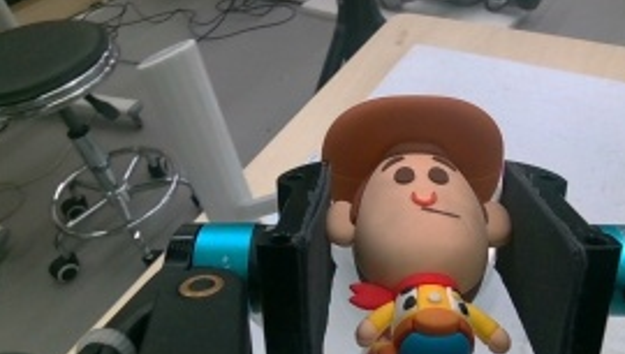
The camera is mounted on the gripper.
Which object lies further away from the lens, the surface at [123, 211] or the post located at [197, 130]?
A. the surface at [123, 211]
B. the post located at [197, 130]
A
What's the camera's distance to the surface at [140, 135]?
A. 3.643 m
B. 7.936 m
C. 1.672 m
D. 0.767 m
C
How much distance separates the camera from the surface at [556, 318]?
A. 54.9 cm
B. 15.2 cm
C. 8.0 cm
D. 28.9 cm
C
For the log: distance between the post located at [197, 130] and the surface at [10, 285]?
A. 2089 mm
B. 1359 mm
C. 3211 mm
B
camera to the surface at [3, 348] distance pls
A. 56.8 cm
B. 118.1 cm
B
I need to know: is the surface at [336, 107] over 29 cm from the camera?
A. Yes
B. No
A
